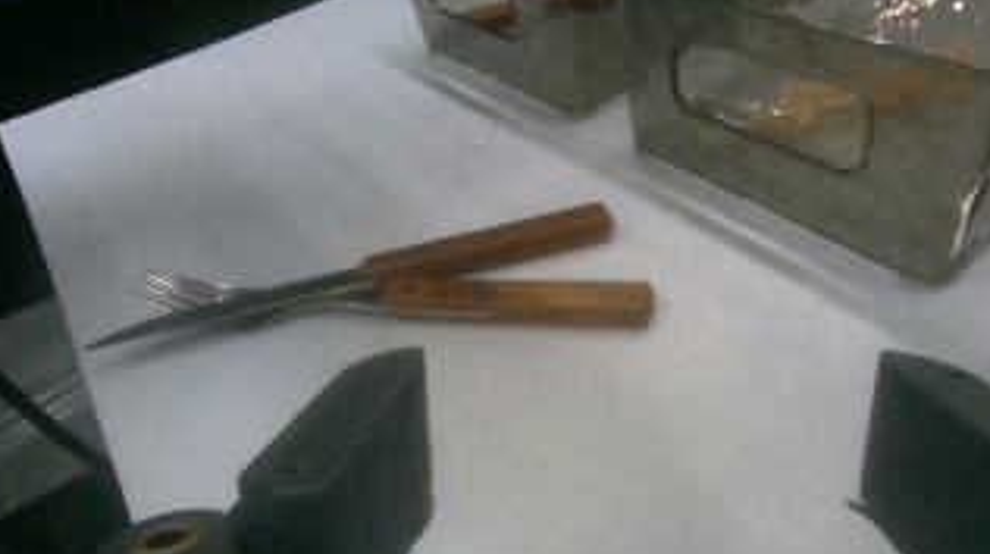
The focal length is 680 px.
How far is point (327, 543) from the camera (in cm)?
6.6
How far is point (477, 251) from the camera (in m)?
0.262
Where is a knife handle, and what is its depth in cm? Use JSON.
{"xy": [559, 230], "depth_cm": 26.3}
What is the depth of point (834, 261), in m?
0.244
